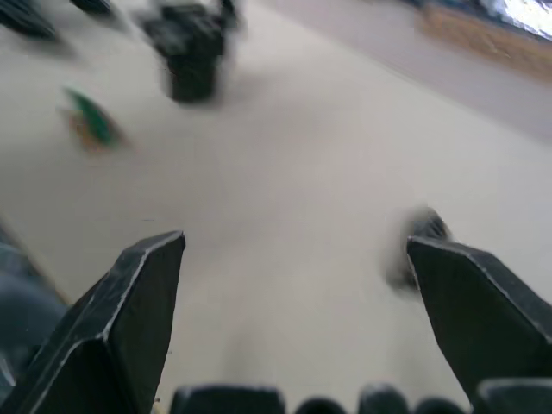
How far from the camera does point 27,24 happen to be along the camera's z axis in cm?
29.9

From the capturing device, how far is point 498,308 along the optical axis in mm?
66

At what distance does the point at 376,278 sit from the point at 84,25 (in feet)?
1.24

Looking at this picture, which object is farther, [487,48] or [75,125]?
[487,48]

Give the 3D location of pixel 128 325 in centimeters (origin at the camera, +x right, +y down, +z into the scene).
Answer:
(-2.8, 2.2, 6.3)

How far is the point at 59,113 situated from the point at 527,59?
51.3 cm

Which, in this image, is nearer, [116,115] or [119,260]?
[119,260]

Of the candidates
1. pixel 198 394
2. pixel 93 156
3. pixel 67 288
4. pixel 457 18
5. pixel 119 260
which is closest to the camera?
pixel 198 394

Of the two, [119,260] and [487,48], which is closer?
[119,260]

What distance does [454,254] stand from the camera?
0.08m

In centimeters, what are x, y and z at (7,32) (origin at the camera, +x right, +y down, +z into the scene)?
(-25.6, -16.7, 31.5)

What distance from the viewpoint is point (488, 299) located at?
6.8 cm

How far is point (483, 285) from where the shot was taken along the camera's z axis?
0.228ft

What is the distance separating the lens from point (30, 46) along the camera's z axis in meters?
0.31

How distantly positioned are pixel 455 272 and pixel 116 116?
0.837 feet

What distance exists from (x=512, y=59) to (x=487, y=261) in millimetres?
472

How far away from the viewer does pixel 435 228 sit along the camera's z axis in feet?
0.71

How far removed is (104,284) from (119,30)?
369 mm

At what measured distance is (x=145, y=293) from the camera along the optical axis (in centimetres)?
7.0

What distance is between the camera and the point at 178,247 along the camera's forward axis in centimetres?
9.6

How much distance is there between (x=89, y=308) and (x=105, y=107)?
24.3cm

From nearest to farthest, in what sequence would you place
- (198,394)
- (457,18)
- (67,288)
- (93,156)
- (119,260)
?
(198,394)
(119,260)
(67,288)
(93,156)
(457,18)

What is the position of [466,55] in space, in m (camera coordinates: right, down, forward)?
(0.253, -0.202, 0.440)
